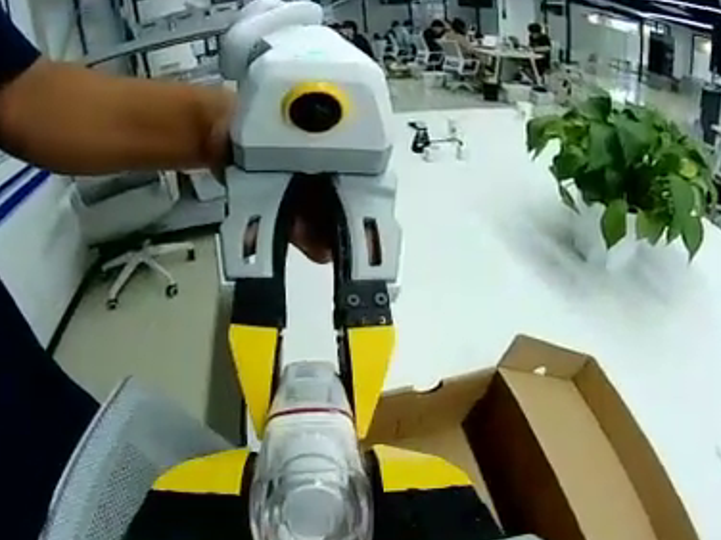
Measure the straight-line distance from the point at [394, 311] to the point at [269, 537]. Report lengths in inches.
The actual distance between the point at [394, 311] and the point at [269, 537] is close to 20.6 in.
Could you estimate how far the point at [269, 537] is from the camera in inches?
From where the picture was taken, the point at [269, 537] is about 3.1 in away.
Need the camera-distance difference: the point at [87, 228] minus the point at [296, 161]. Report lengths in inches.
The depth of the point at [87, 228] exceeds that of the point at [296, 161] by 61.1 in.
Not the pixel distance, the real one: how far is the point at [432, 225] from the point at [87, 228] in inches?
The Euclidean distance from the point at [432, 225] to the point at [87, 228] measures 71.3 in.
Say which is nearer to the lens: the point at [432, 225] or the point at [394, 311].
Comparing the point at [432, 225] with the point at [394, 311], the nearer to the camera is the point at [394, 311].
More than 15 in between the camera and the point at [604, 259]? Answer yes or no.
Yes.
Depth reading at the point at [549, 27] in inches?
The z-distance from the camera to the point at [549, 27] is 203.3 in.
